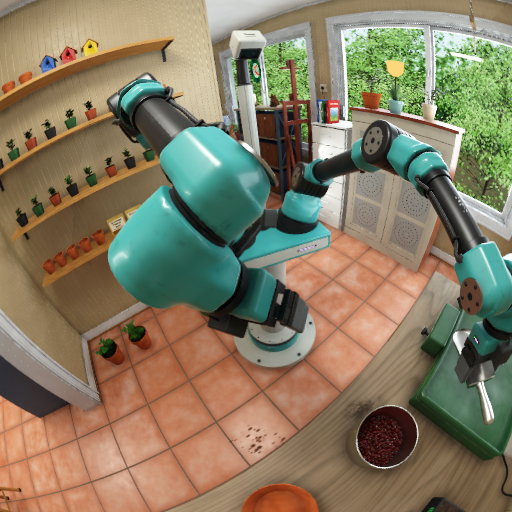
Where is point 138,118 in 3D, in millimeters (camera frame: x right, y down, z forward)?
(-149, -174, 236)

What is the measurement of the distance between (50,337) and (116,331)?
0.635 m

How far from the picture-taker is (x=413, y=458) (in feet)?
0.856

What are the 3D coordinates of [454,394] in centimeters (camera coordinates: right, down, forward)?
(41.8, 29.1, 30.4)

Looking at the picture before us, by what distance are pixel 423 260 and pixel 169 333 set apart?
2203 mm

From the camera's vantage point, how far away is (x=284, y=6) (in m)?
1.459

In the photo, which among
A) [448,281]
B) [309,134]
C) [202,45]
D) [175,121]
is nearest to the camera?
[175,121]

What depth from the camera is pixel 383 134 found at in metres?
0.387

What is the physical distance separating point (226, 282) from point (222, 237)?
0.168 feet

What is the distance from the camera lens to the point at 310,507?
227 mm

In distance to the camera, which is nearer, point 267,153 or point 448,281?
point 448,281

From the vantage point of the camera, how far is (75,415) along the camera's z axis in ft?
3.347

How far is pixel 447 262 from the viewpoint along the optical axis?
172.9 cm

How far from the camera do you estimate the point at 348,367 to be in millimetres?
1238

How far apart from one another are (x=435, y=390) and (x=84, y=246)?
5.388ft

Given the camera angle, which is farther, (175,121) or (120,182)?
(120,182)

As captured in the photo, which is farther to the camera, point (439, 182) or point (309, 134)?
point (309, 134)

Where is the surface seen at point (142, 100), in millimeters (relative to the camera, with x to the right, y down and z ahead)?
(-148, -202, 233)

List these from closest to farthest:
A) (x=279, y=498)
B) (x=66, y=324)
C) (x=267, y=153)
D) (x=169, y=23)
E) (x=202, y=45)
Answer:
(x=279, y=498), (x=169, y=23), (x=202, y=45), (x=66, y=324), (x=267, y=153)

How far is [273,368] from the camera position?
1287 mm

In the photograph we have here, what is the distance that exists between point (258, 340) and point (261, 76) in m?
3.146

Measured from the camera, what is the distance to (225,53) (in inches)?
105.52

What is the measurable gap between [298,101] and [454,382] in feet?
8.277
